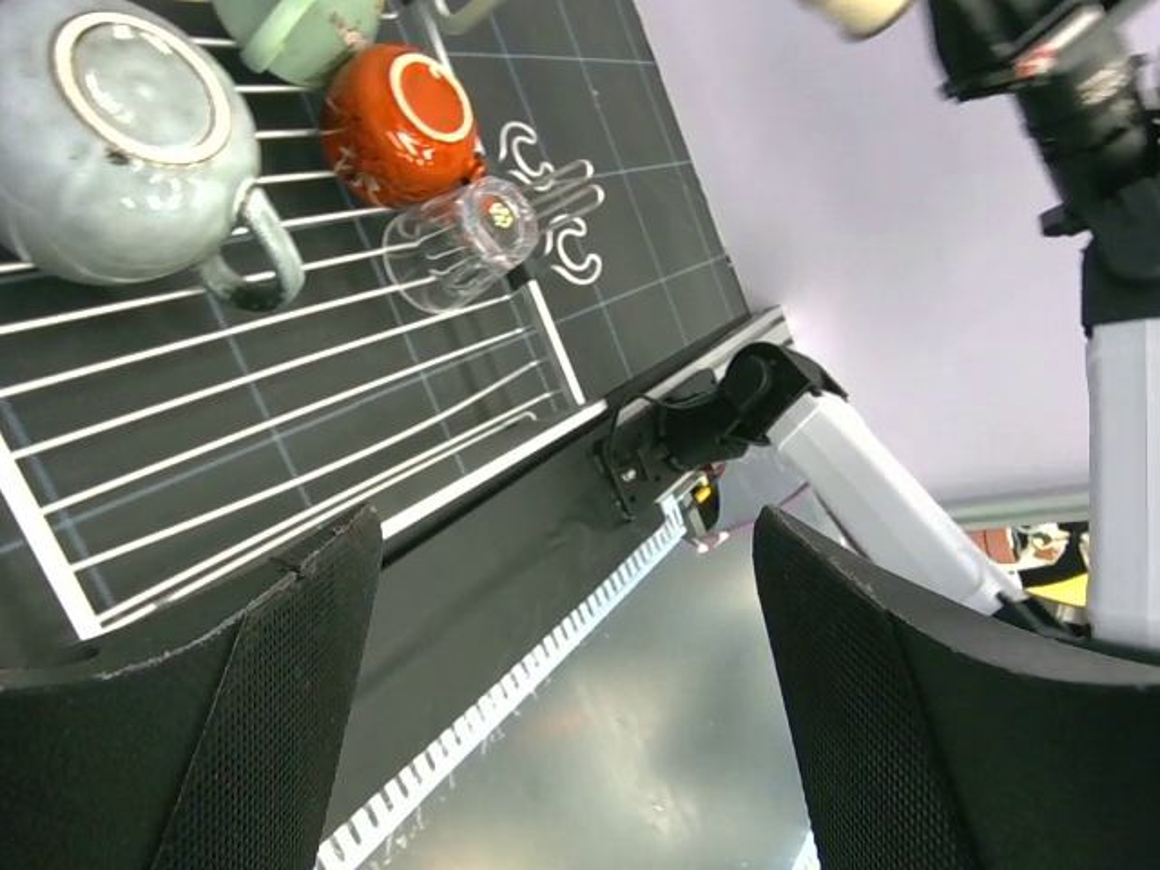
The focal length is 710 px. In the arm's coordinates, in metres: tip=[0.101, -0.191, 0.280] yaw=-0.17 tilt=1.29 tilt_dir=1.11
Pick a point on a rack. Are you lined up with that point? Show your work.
Rack: pixel (183, 434)
Where the gripper would land, going straight down: (156, 595)
Error right in the picture ≈ 0.001 m
Error up in the picture ≈ 0.078 m
Picture right, in the arm's axes = (cos(yaw), sin(yaw)) = (cos(-0.17), sin(-0.17)) = (0.986, -0.169)
Picture up, in the arm's axes = (-sin(yaw), cos(yaw)) = (0.169, 0.986)
Move = error right × picture right + error up × picture up = 0.001 × (0.986, -0.169) + 0.078 × (0.169, 0.986) = (0.014, 0.077) m
Goal = tip + move = (0.101, -0.191) + (0.014, 0.077) = (0.115, -0.114) m
Length of the move = √(0.014² + 0.077²) = 0.078 m
Lined up (within 0.02 m)? 0.078 ≥ 0.02, so no
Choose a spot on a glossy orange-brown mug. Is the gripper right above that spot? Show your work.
Glossy orange-brown mug: pixel (396, 135)
Where the gripper would land, going straight down: (156, 595)
Error right in the picture ≈ 0.047 m
Error up in the picture ≈ 0.225 m
Picture right, in the arm's axes = (cos(yaw), sin(yaw)) = (cos(-0.17), sin(-0.17)) = (0.986, -0.169)
Picture up, in the arm's axes = (-sin(yaw), cos(yaw)) = (0.169, 0.986)
Move = error right × picture right + error up × picture up = 0.047 × (0.986, -0.169) + 0.225 × (0.169, 0.986) = (0.084, 0.214) m
Goal = tip + move = (0.101, -0.191) + (0.084, 0.214) = (0.185, 0.023) m
Length of the move = √(0.084² + 0.214²) = 0.230 m
Lined up (within 0.02 m)? 0.230 ≥ 0.02, so no
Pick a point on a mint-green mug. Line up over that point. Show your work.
Mint-green mug: pixel (296, 40)
Where the gripper would land, going straight down: (156, 595)
Error right in the picture ≈ 0.000 m
Error up in the picture ≈ 0.270 m
Picture right, in the arm's axes = (cos(yaw), sin(yaw)) = (cos(-0.17), sin(-0.17)) = (0.986, -0.169)
Picture up, in the arm's axes = (-sin(yaw), cos(yaw)) = (0.169, 0.986)
Move = error right × picture right + error up × picture up = 0.000 × (0.986, -0.169) + 0.270 × (0.169, 0.986) = (0.046, 0.266) m
Goal = tip + move = (0.101, -0.191) + (0.046, 0.266) = (0.147, 0.075) m
Length of the move = √(0.046² + 0.266²) = 0.270 m
Already lined up (within 0.02 m)? 0.270 ≥ 0.02, so no
